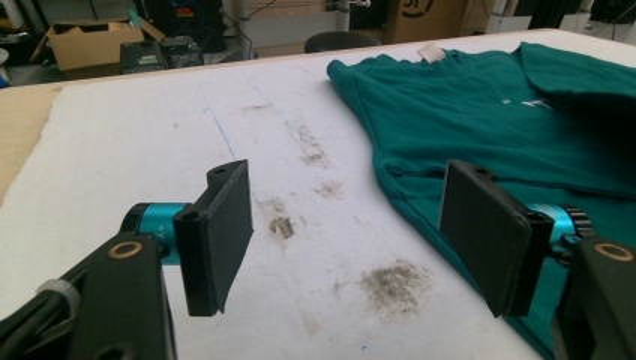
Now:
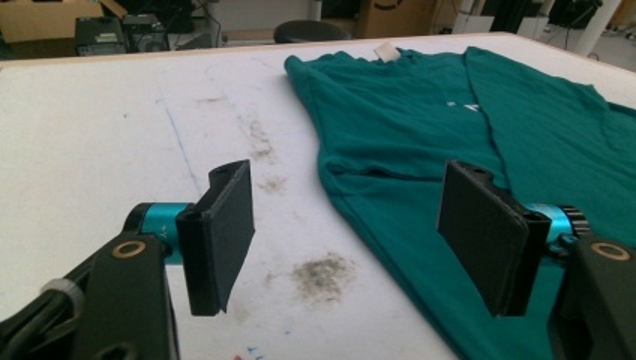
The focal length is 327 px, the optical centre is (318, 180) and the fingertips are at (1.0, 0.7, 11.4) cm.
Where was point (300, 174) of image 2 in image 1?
[356, 178]
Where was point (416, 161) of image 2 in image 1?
[479, 160]
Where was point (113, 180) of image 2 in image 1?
[168, 188]
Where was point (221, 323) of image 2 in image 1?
[290, 335]
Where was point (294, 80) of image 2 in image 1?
[339, 84]
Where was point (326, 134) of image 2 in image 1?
[379, 136]
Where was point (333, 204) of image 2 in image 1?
[396, 208]
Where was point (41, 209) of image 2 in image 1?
[103, 217]
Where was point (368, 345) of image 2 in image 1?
out of view
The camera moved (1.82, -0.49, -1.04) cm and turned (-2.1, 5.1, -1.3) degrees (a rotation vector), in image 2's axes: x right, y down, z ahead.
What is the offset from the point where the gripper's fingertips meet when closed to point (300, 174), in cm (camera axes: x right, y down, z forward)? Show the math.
Same point in image 1: (356, 178)
Lens distortion: small
With the camera's turn undone = (356, 178) rotated by (2.1, -5.1, 1.3) degrees = (327, 167)
Disparity in x = 327 - 300 = 27 px
Pixels from centre = 327 - 318 = 9 px
Depth = (focal length * move right - pixels from centre * move ahead) / disparity = (327 * 1.82 - 9 * (-1.04)) / 27 = (595.14 - (-9.36)) / 27 = 604.5 / 27 = 22.4 cm
Right of the camera = (x - centre x) * depth / focal length = (300 - 318) * 22.4 / 327 = -1.2 cm
Down from the camera = (y - centre y) * depth / focal length = (174 - 180) * 22.4 / 327 = -0.4 cm
Offset = (right, down, depth) - fingertips = (-1.2, -0.4, 22.4) - (1.0, 0.7, 11.4) = (-2.2, -1.1, 11.0) cm
Is that point where the fingertips would close? no
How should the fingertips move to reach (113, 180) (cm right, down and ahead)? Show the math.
Same point in image 1: (168, 188)
Lens distortion: small, but the point shifts too little to triangulate reliably
Depth by eye: about 20.4 cm
Right of the camera = (x - centre x) * depth / focal length = (113 - 318) * 20.4 / 327 = -12.8 cm
Down from the camera = (y - centre y) * depth / focal length = (180 - 180) * 20.4 / 327 = 0.0 cm
Offset = (right, down, depth) - fingertips = (-12.8, 0.0, 20.4) - (1.0, 0.7, 11.4) = (-13.8, -0.7, 9.0) cm
Is that point where the fingertips would close? no
